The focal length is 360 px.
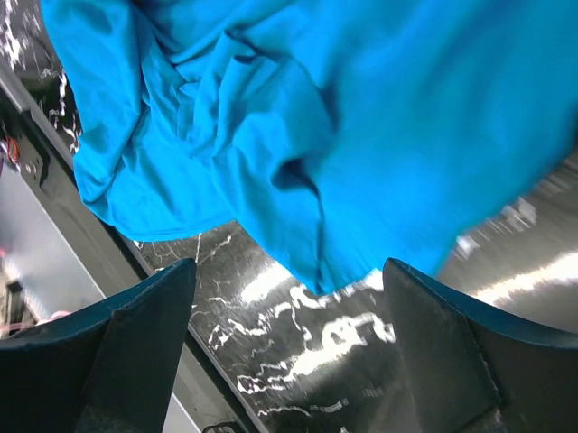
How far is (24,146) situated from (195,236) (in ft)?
1.034

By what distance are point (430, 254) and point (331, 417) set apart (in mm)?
207

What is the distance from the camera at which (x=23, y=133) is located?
1.490 feet

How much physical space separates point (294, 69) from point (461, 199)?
11.7 cm

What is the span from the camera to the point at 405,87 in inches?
7.02

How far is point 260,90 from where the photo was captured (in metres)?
0.214

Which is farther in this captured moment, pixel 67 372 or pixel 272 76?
pixel 272 76

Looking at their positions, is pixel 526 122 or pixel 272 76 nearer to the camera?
pixel 526 122

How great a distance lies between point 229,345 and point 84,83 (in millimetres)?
292

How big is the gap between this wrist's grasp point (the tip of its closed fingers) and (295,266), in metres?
0.106

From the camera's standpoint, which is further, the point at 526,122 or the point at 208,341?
the point at 208,341

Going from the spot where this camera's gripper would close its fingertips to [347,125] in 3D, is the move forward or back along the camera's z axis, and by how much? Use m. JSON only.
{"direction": "forward", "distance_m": 0.055}

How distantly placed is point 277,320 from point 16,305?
0.829 metres

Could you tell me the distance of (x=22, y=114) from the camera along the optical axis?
0.451 metres

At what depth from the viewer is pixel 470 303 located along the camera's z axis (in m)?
0.094

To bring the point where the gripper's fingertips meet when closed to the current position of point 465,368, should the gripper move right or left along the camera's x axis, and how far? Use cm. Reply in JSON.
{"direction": "right", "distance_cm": 4.2}

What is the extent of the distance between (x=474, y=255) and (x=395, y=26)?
0.419 ft

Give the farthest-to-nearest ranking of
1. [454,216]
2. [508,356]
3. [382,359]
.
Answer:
[382,359] → [454,216] → [508,356]

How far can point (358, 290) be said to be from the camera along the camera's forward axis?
0.833 feet

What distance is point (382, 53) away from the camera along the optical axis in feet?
0.580

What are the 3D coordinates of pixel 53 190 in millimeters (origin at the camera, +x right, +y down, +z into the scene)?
(-331, -41, 484)

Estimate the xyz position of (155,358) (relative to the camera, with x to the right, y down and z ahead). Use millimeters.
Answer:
(-42, 42, 107)

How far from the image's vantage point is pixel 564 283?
177 millimetres

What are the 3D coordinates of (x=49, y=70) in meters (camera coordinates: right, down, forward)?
(-0.265, -0.163, 0.380)

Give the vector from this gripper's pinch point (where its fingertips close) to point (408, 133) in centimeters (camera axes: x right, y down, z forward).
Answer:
(6.4, -6.6, 4.0)

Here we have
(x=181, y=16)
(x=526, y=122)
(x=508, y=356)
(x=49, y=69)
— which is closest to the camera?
(x=508, y=356)

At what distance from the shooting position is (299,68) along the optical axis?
19.9 centimetres
